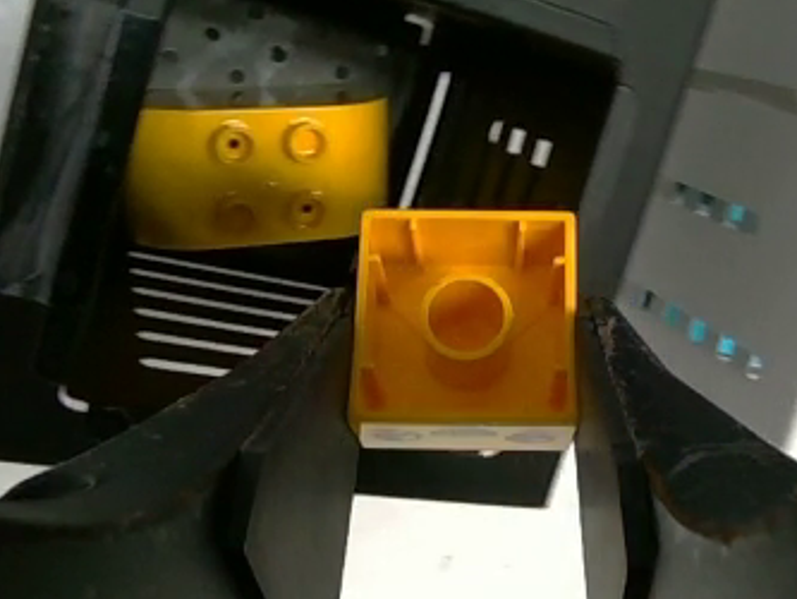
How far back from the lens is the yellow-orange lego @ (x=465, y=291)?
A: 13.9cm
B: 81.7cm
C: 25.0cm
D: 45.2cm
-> A
